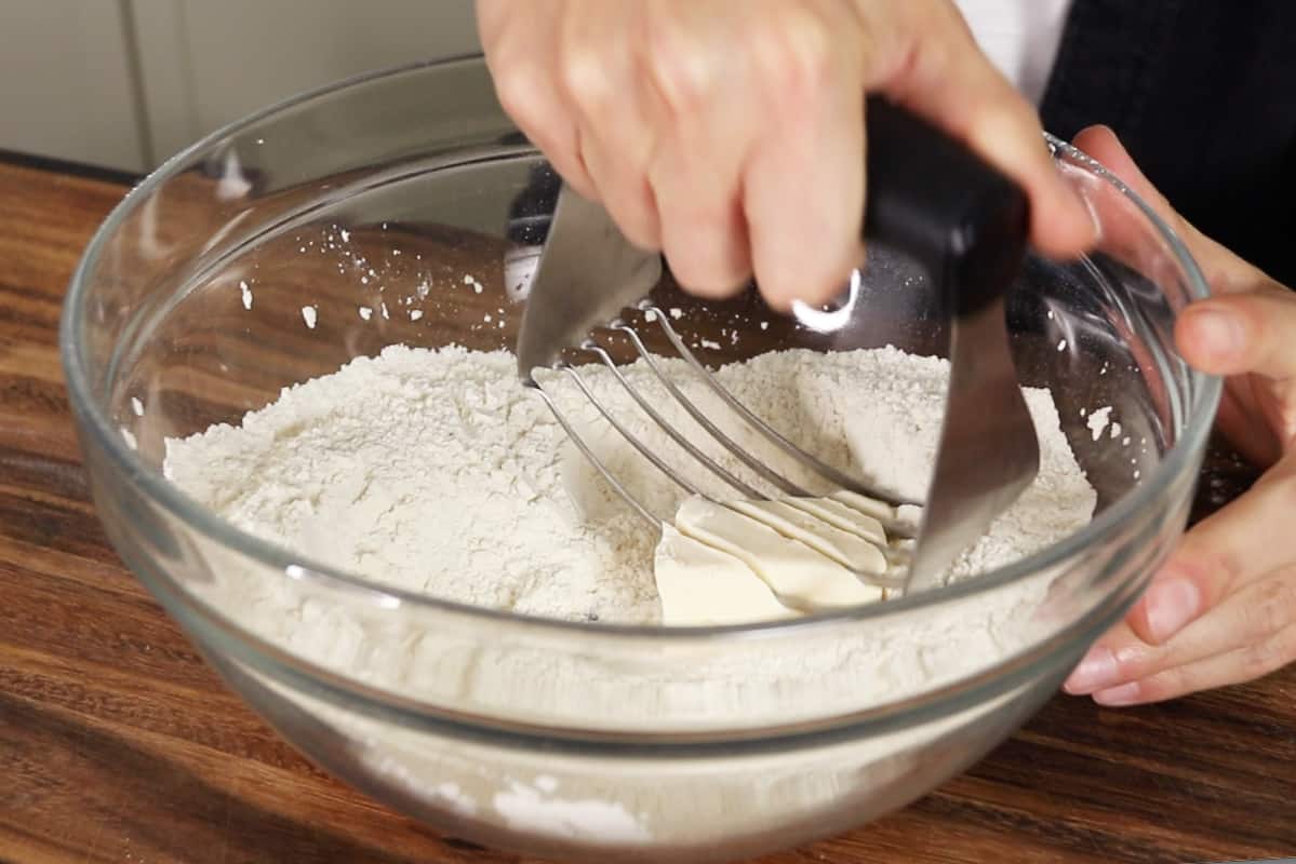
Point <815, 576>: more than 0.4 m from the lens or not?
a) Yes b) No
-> a
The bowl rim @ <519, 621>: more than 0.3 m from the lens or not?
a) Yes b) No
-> a
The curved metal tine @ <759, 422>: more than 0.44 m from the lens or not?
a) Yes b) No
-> a
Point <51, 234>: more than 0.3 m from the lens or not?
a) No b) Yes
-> b
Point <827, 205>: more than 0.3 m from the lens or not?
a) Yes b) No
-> a
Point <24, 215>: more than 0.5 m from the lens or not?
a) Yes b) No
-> a
